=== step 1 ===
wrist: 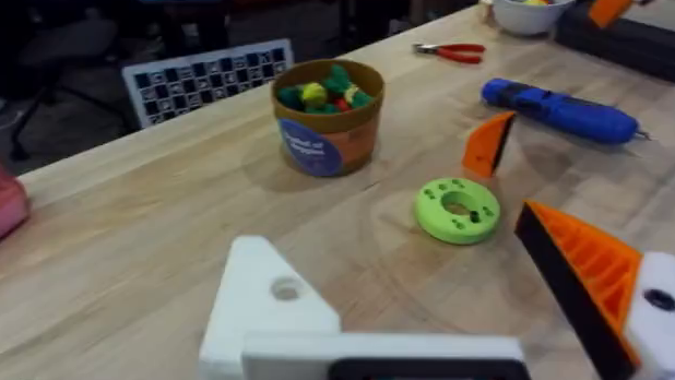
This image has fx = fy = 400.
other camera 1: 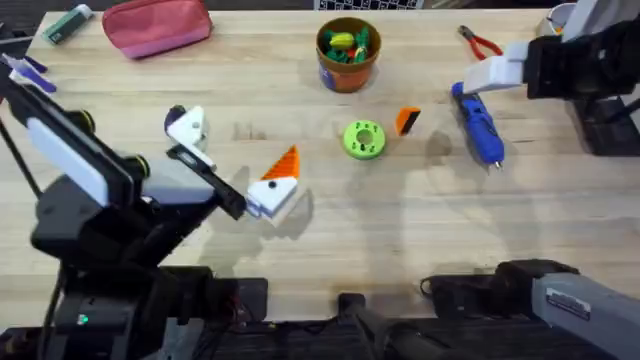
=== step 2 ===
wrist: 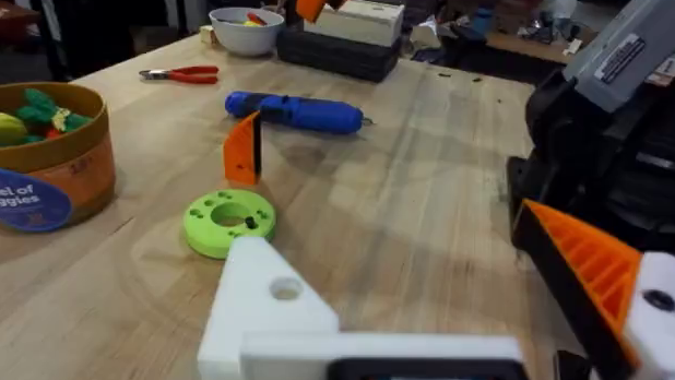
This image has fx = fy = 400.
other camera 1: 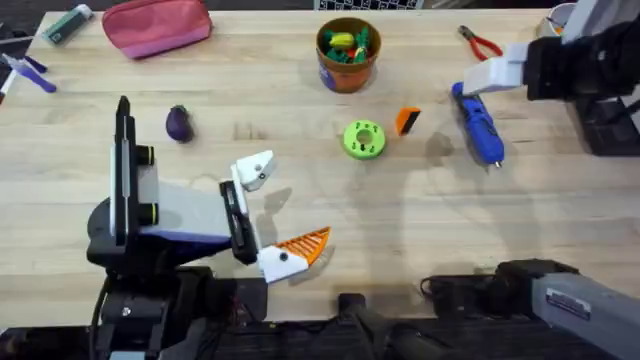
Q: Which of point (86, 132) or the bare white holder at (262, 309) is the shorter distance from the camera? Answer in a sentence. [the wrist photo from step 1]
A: Pretty sure it's the bare white holder at (262, 309).
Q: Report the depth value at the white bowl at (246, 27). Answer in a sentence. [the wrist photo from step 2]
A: It's roughly 0.775 m from the lens.
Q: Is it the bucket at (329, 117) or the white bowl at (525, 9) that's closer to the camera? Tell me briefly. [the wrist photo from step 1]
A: The bucket.
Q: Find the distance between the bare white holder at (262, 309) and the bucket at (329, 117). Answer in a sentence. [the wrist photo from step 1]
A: It comes to 0.321 m.
